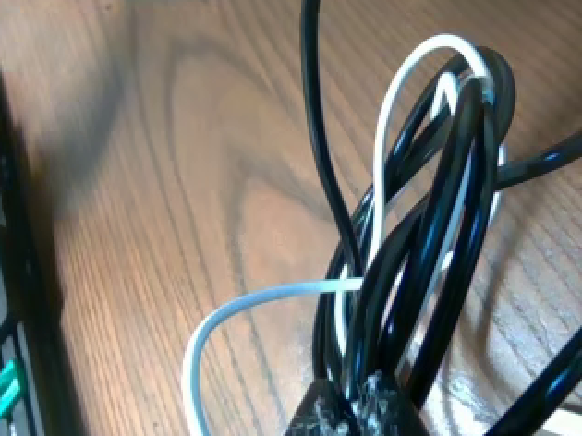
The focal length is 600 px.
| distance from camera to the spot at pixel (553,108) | 8 inches |
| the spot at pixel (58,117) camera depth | 18 inches |
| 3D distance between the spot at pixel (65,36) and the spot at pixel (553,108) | 16 inches |
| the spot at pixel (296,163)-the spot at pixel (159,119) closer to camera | The spot at pixel (296,163) |
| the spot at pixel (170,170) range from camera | 13 inches |
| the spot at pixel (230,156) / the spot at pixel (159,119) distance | 3 inches |
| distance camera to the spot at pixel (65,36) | 19 inches |
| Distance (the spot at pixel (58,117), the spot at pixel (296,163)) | 10 inches |
